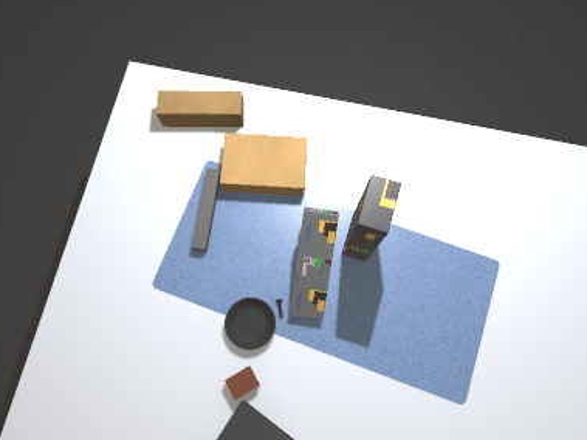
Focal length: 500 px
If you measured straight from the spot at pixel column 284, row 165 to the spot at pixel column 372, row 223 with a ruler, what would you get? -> around 25.8 cm
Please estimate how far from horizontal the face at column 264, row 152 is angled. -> around 0 deg
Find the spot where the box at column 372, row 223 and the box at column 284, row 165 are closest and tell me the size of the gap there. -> around 9.5 cm
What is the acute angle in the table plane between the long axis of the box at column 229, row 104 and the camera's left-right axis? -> around 0 deg
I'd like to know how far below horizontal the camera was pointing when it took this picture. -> around 75 deg
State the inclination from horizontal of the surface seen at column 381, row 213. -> around 0 deg
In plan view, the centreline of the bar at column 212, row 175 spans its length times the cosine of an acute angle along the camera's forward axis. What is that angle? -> around 5 deg
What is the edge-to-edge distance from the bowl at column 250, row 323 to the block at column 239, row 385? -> around 2.5 cm
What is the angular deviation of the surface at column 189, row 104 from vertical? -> around 90 deg
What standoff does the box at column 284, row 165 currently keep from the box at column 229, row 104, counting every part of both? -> around 3.3 cm
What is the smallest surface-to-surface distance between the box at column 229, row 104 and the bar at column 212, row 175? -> around 9.3 cm
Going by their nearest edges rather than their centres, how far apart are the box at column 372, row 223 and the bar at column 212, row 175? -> around 23.6 cm
